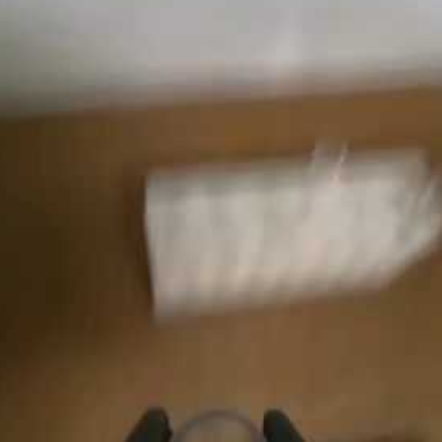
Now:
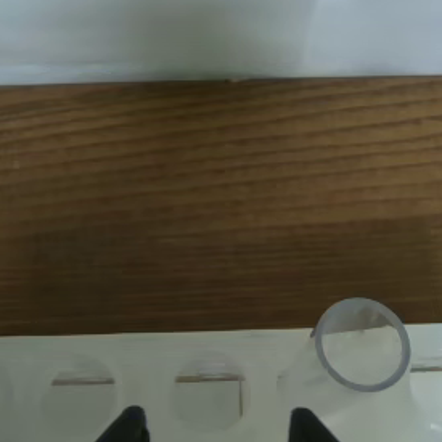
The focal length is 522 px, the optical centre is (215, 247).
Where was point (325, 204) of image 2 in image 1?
[292, 150]
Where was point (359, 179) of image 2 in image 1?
[309, 136]
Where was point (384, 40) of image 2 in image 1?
[317, 60]
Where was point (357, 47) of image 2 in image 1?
[302, 64]
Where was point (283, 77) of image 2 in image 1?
[261, 82]
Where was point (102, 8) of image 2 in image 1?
[168, 47]
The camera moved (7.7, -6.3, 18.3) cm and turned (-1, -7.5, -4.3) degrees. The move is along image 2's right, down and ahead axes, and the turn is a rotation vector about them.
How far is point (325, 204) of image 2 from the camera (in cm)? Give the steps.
Same point in image 1: (292, 150)
Lens distortion: small
Without the rotation = (292, 150) rotated by (1, 7.5, 4.3) degrees = (372, 146)
Parallax in y = 146 − 204 = -58 px
Pixels from centre = 146 − 247 = -101 px
Depth = (focal length × move down − pixels from centre × move ahead) ÷ parallax = (522 × (-6.3) − (-101) × 18.3) ÷ (-58) = (-3288.6 − (-1848.3)) ÷ (-58) = -1440.3 ÷ (-58) = 24.8 cm
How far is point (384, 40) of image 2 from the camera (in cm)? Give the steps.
Same point in image 1: (317, 60)
Lens distortion: small
Without the rotation = (317, 60) rotated by (1, 7.5, 4.3) degrees = (406, 54)
Parallax in x = 406 − 384 = 22 px
Pixels from centre = 406 − 215 = 191 px
Depth = (focal length × move right − pixels from centre × move ahead) ÷ parallax = (522 × 7.7 − 191 × 18.3) ÷ 22 = (4019.4 − 3495.3) ÷ 22 = 524.1 ÷ 22 = 23.8 cm
